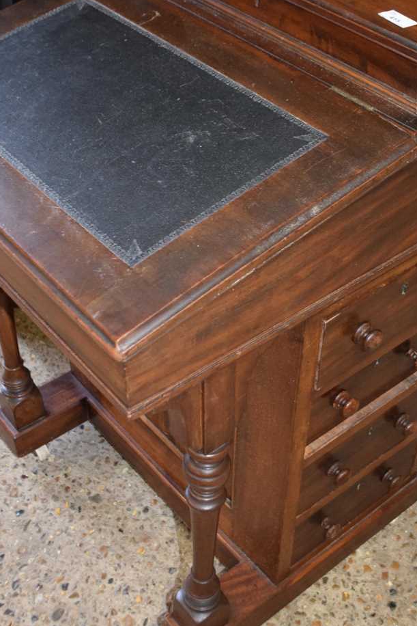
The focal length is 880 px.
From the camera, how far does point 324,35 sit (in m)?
1.46

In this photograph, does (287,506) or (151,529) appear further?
(151,529)

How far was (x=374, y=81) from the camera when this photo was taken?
4.59 feet

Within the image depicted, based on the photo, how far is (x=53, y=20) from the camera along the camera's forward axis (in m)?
1.70

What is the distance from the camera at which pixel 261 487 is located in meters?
1.77

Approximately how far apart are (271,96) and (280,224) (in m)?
0.30

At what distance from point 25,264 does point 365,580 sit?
46.3 inches

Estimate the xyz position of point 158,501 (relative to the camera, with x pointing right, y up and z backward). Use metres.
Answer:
(-0.12, -0.46, -2.19)

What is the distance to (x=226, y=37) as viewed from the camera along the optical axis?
1570mm

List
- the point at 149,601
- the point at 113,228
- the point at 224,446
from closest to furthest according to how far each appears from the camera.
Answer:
1. the point at 113,228
2. the point at 224,446
3. the point at 149,601

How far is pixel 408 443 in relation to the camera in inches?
78.5

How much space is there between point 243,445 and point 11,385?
716 mm

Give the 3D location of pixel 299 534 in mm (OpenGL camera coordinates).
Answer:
(191, -465, -1866)

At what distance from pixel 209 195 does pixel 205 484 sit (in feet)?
1.71

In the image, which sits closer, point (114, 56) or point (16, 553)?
point (114, 56)

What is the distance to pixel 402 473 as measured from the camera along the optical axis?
6.85 feet

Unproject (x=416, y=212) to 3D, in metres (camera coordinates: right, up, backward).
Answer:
(0.34, 0.16, -1.44)

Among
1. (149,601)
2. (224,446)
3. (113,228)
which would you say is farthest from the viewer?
(149,601)

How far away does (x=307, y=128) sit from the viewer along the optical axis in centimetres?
136

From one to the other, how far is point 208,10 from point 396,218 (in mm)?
561

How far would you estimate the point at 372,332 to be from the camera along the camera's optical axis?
5.02ft

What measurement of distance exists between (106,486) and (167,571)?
0.30m

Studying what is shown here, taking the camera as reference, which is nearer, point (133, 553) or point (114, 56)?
point (114, 56)
